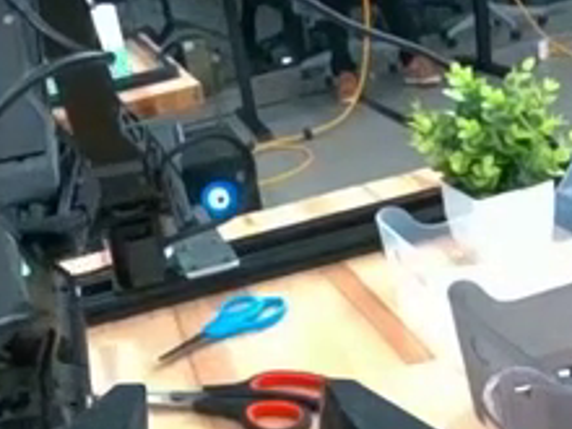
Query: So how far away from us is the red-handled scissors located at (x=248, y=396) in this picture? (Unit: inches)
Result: Close to 23.0 in.
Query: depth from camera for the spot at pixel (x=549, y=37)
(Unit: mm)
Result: I'd estimate 4992 mm.
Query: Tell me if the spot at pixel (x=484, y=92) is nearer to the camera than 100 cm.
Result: yes
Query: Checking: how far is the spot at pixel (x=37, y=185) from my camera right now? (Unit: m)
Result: I'd say 0.401 m.
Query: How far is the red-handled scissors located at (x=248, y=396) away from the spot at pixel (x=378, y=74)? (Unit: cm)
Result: About 440.4 cm, straight-line.
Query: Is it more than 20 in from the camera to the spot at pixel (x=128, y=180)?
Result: yes
